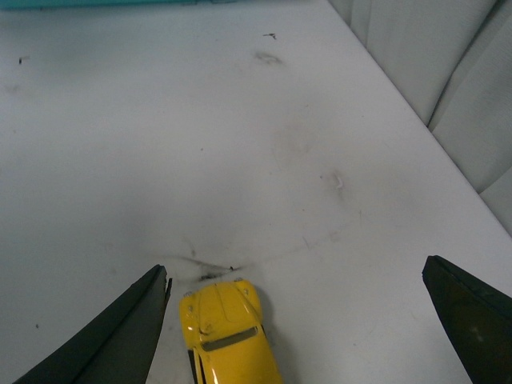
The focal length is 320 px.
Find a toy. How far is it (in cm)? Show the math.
Pixel: (226, 328)
Opposite edges: (187, 349), (263, 329)
Apparent span = √((263 − 187)² + (349 − 329)²) = 79 px
Physical span ≈ 4.0 cm
Distance from the camera = focal length × physical span ÷ apparent span = 320 × 4.0 ÷ 79 = 16.2 cm
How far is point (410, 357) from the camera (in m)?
0.193
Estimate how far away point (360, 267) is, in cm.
22.3
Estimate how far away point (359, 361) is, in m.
0.189
